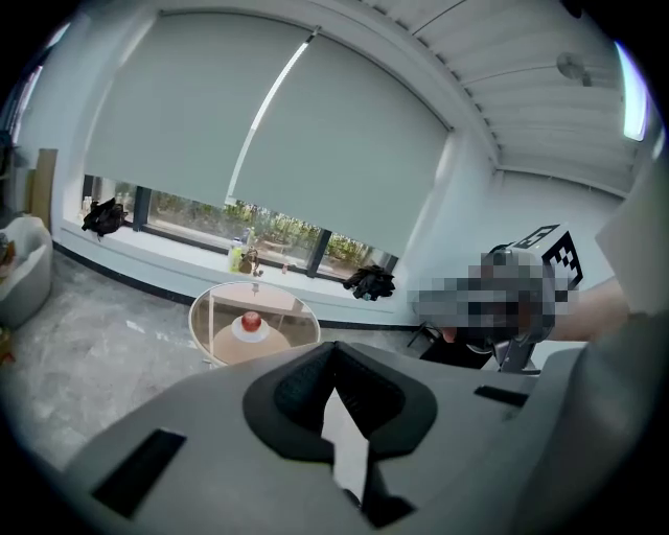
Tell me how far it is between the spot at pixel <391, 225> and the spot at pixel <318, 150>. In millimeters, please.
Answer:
roughly 1024 mm
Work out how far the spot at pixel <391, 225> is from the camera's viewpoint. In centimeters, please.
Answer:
roughly 161.9 cm
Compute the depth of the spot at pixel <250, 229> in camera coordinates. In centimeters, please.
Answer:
roughly 136.6 cm
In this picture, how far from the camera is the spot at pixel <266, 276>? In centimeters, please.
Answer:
roughly 124.5 cm
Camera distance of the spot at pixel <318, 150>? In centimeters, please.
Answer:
roughly 112.1 cm
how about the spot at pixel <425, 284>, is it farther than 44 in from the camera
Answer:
yes
